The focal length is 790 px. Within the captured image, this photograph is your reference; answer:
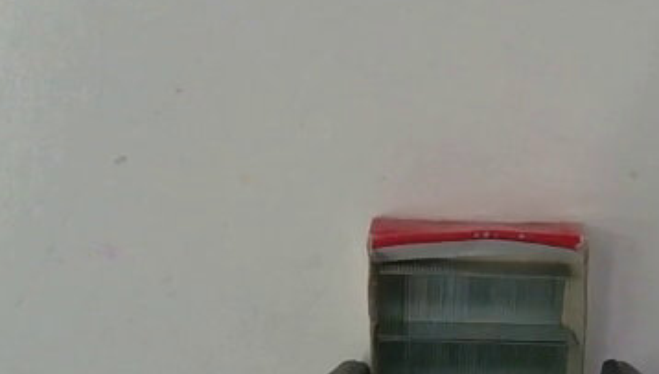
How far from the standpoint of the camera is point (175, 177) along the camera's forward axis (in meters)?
0.146

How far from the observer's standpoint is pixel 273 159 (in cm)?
14.3

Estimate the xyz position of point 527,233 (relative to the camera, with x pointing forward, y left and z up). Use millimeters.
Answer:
(132, -34, -8)

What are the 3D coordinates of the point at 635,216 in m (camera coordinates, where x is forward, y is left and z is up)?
(0.138, -0.056, -0.005)

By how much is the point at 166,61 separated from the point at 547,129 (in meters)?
0.065

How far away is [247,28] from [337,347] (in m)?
0.059

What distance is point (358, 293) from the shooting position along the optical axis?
0.147 metres

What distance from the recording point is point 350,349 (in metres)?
0.150

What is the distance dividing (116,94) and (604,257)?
0.292 ft

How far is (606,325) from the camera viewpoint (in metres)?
0.143

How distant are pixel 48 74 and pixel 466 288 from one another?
0.253 feet

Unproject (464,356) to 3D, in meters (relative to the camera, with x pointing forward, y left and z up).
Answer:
(0.136, -0.024, -0.030)

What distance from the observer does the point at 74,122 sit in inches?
5.72

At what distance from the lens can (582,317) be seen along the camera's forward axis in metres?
0.133

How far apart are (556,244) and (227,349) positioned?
0.213 ft

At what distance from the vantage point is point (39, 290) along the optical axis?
0.154 metres

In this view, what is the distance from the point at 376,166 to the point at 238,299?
0.036 m

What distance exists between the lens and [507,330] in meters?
0.134
